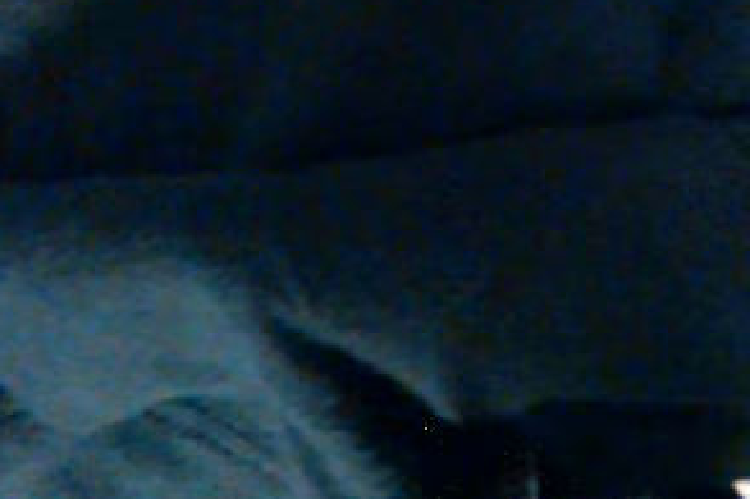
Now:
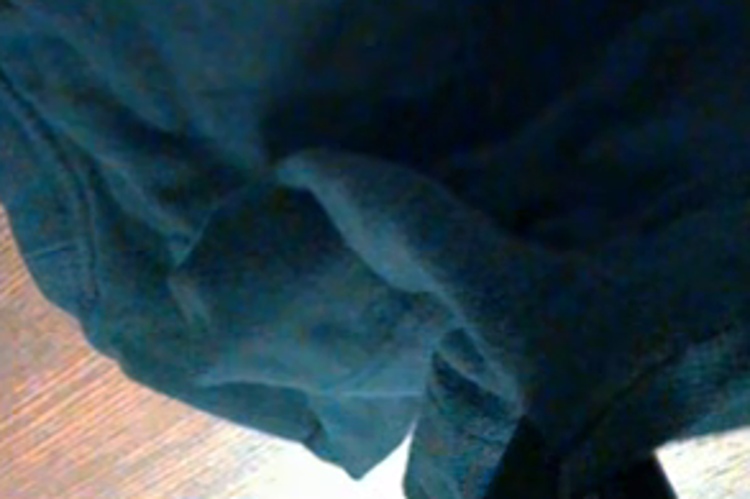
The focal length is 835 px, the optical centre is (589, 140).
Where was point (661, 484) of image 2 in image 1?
on the gripper
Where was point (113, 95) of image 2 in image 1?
out of view
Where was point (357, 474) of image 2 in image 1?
out of view
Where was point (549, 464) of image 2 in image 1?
on the gripper
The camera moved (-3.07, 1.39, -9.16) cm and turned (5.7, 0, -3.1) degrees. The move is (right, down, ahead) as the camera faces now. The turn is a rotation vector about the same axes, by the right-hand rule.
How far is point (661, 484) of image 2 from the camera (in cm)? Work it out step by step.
In image 1: it moves with the camera, so can't triangulate
Depth ≈ 7.1 cm
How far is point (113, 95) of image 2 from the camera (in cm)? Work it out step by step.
In image 1: out of view, so can't triangulate
Depth ≈ 19.6 cm
